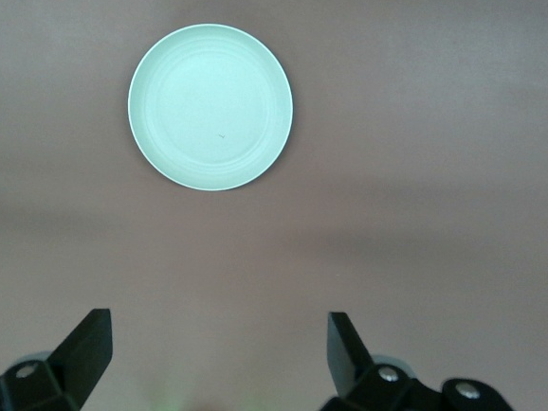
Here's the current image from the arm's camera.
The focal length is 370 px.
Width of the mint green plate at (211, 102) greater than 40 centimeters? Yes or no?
No
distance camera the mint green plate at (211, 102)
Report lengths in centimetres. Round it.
Maybe 52 centimeters.
